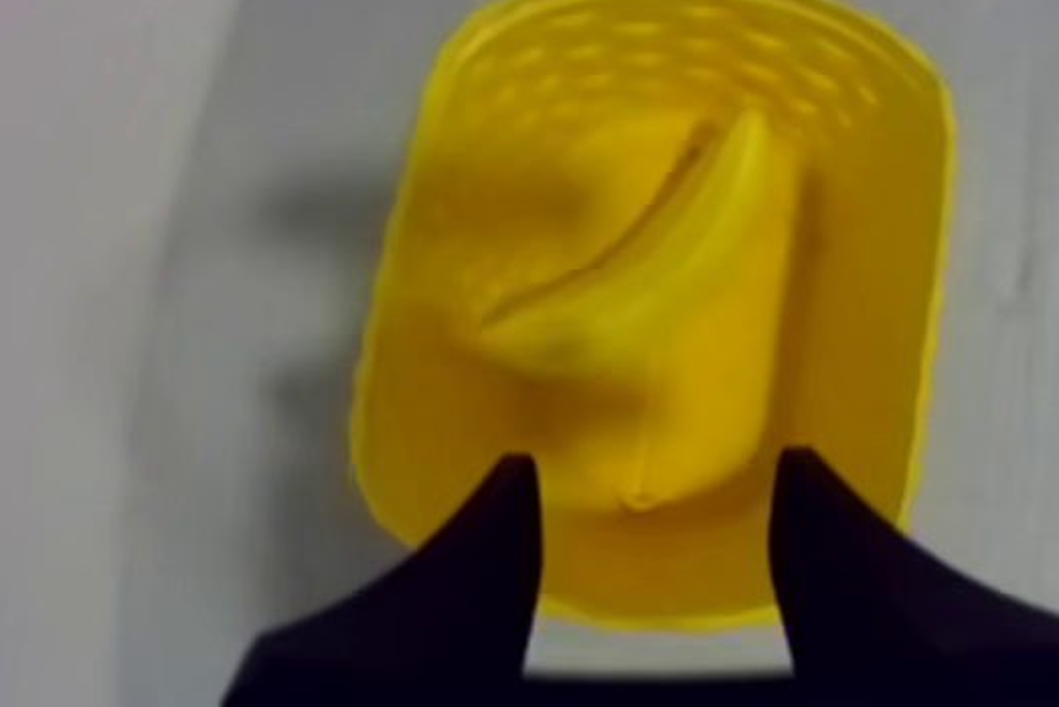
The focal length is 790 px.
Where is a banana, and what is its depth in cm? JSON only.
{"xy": [576, 327], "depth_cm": 35.5}
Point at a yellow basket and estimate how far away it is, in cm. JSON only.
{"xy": [626, 51], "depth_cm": 31.3}
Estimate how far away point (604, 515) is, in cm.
34.9
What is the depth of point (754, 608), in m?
0.236
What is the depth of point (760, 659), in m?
0.344
